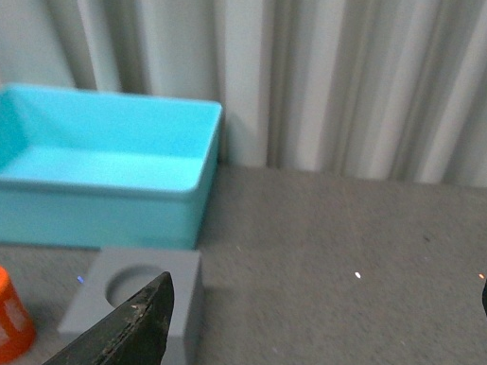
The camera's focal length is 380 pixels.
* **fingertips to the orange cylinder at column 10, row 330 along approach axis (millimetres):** 139
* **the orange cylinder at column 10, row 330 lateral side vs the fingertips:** left
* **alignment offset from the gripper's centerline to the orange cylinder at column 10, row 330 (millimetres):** 244 to the left, 185 down
